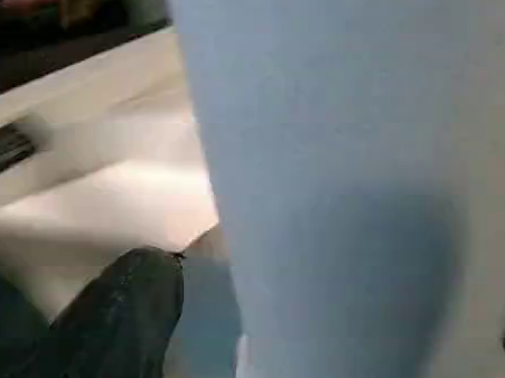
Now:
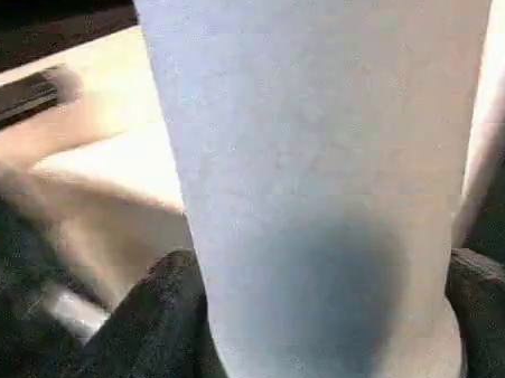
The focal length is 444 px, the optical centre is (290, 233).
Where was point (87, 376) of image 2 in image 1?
on the gripper
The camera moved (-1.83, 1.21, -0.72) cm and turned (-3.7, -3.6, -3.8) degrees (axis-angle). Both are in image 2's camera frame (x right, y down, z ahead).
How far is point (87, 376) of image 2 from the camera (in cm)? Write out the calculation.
In image 1: it moves with the camera, so can't triangulate
Depth by eye ≈ 6.2 cm
